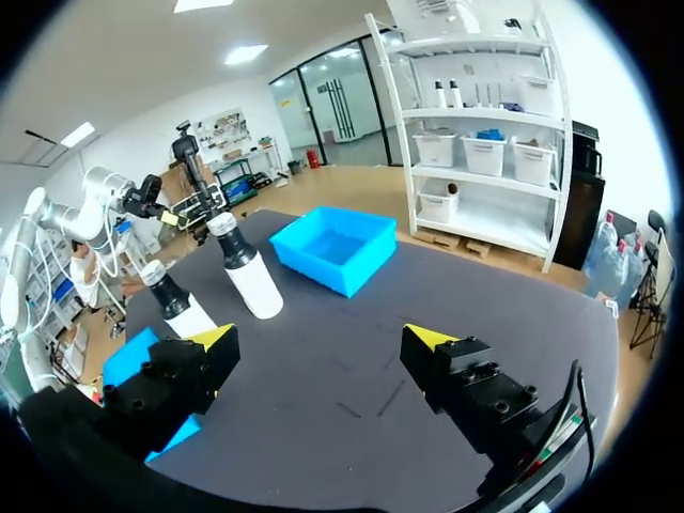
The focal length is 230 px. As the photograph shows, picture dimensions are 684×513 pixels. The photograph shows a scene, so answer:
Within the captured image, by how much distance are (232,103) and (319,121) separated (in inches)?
73.62

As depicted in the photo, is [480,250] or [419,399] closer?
[419,399]

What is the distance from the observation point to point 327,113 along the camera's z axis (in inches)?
144.85

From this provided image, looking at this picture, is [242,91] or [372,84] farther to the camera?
[242,91]

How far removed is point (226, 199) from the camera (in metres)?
3.696

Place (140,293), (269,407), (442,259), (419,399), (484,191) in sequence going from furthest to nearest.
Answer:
(484,191) → (140,293) → (442,259) → (269,407) → (419,399)

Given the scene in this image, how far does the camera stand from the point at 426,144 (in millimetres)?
1271

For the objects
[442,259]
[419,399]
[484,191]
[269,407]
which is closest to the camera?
[419,399]

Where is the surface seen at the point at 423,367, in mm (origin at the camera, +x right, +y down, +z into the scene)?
(37, 46, 75)

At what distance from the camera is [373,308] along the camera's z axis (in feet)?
1.182

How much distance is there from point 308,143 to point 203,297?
4.614 m

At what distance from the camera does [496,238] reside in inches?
47.34

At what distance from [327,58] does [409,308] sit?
4247 millimetres

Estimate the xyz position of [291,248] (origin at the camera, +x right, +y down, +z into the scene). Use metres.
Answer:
(-0.075, -0.002, 0.447)

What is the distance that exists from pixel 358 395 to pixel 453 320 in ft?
0.586

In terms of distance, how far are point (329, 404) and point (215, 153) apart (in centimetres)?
463.5

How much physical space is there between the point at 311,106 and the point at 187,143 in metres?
2.731

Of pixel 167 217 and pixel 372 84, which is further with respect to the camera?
pixel 372 84

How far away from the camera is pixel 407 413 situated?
20.6 centimetres

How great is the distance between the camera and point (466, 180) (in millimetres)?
1150

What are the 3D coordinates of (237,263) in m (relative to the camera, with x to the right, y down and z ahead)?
(-0.140, 0.021, 0.328)

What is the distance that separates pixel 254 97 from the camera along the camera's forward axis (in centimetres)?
387.5

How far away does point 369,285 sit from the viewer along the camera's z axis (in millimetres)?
403
